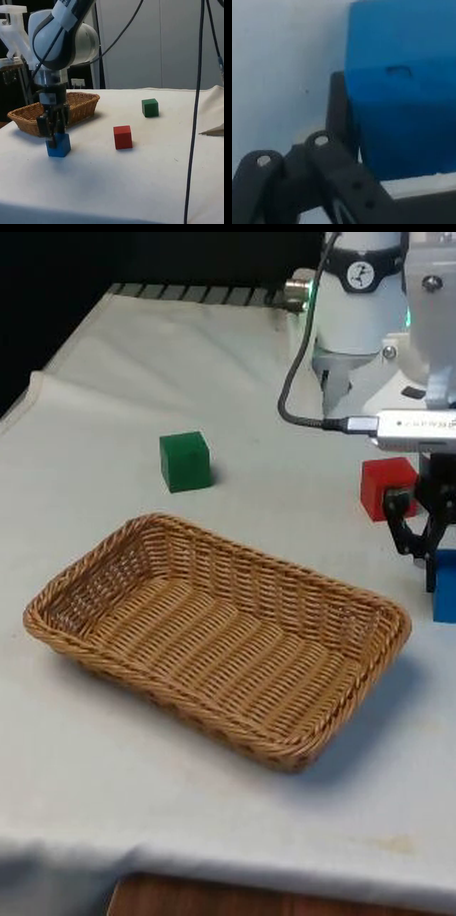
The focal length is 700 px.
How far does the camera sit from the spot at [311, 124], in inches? 12.1 in from the camera.
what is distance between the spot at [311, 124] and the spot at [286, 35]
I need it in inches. Straight line: 1.7 in.
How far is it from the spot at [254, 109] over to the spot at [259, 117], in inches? It comes to 0.2 in.
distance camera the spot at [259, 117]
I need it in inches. Somewhere near 12.2 in.
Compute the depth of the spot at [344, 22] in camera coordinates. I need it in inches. The depth is 11.0 in.
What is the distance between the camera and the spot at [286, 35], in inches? 11.2 in, roughly.
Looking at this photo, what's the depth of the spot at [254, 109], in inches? Around 12.1 in.
